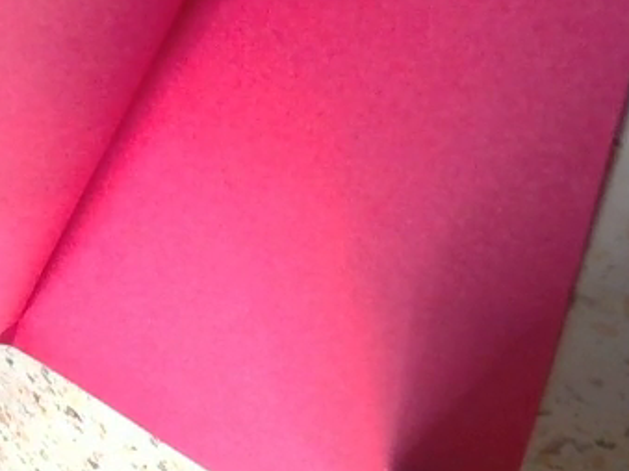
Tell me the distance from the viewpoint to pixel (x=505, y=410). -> 72 millimetres
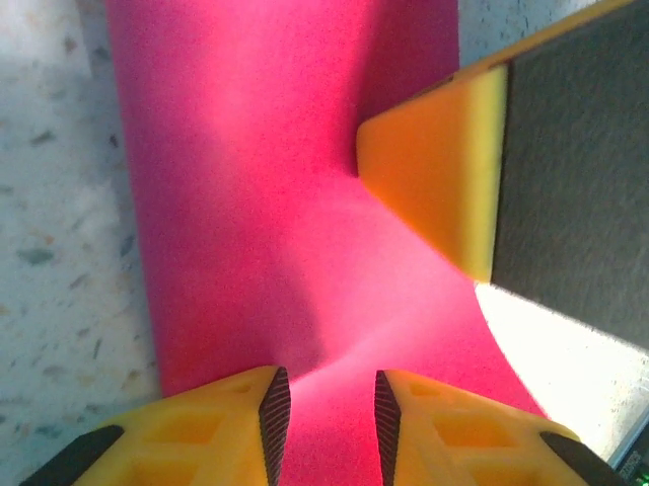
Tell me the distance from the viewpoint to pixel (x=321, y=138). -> 84 millimetres
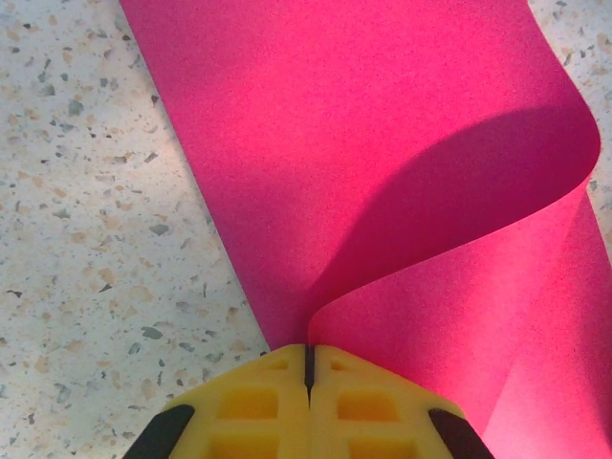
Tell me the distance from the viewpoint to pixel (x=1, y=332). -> 91 millimetres
